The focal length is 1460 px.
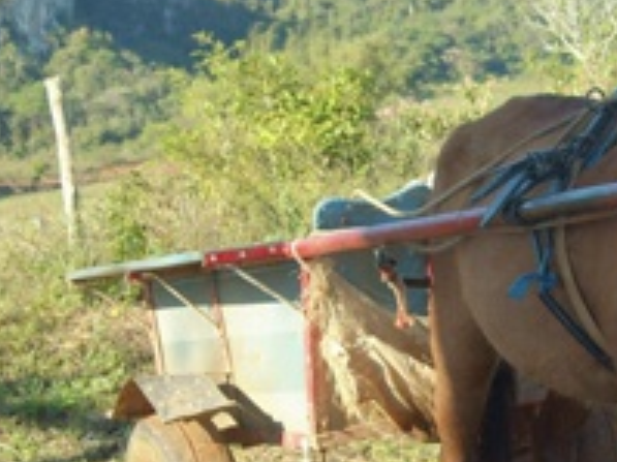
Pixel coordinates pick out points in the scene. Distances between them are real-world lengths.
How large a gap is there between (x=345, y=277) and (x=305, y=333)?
11.7 inches

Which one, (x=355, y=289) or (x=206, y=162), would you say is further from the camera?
(x=206, y=162)

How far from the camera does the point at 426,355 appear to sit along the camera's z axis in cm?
544

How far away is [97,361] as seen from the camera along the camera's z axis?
39.6 ft

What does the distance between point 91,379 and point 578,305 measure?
315 inches

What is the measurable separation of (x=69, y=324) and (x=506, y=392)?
845cm

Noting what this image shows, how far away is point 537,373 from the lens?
436 cm

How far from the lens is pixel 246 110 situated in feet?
54.6

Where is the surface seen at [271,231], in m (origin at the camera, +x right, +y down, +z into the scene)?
(-0.35, 0.00, 14.47)

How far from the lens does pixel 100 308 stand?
13324 mm

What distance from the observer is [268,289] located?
5651 mm

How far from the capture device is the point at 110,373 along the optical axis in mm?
11722

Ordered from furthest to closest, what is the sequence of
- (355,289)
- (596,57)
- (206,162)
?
(596,57)
(206,162)
(355,289)

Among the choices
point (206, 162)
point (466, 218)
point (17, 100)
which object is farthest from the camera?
point (17, 100)

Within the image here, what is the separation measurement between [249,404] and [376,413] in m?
0.55

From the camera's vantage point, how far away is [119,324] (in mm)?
12880

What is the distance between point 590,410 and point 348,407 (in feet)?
3.02

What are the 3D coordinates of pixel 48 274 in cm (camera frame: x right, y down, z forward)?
(-246, 42, 1446)

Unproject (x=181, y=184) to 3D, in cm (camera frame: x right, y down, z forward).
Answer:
(-139, -51, 1664)

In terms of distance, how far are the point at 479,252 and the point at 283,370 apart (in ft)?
4.41

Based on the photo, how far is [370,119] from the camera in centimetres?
1756

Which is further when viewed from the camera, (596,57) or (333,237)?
(596,57)

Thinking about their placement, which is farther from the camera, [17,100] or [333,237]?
[17,100]
